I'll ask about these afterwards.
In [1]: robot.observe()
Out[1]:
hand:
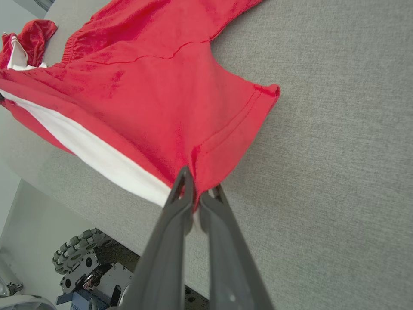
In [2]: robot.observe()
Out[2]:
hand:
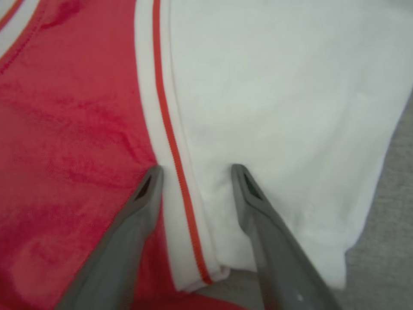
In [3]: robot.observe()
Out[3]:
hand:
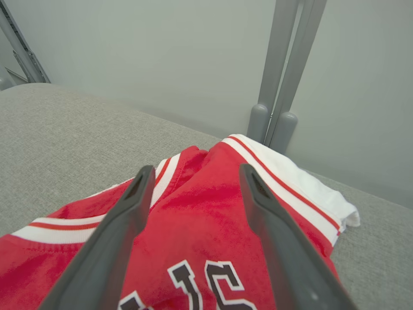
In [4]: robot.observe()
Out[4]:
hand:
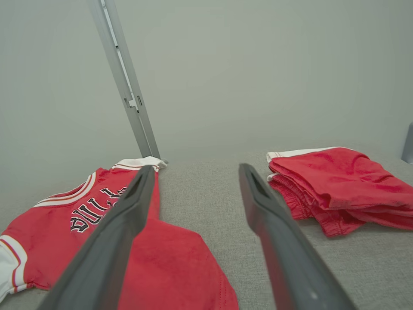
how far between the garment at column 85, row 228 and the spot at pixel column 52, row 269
6.4 centimetres
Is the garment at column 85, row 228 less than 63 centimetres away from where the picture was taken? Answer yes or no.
yes
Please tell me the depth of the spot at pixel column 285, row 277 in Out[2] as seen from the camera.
6.2 centimetres
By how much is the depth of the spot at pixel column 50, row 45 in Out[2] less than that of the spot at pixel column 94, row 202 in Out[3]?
7.2 centimetres
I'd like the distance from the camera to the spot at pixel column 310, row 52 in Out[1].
21.2 centimetres
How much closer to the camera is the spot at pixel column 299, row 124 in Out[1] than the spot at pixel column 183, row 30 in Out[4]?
45.8 centimetres
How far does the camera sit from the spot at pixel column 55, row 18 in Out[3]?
60.5 centimetres
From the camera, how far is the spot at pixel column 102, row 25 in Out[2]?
12.5 centimetres
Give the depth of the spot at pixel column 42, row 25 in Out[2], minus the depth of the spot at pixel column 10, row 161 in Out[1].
-31.9 centimetres
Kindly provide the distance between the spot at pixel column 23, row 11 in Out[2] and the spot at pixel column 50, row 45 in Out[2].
3.1 centimetres
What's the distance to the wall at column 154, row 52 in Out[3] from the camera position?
53.4 centimetres
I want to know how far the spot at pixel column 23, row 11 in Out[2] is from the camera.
12.5 centimetres
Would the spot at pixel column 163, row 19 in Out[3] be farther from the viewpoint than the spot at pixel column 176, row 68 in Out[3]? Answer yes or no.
no
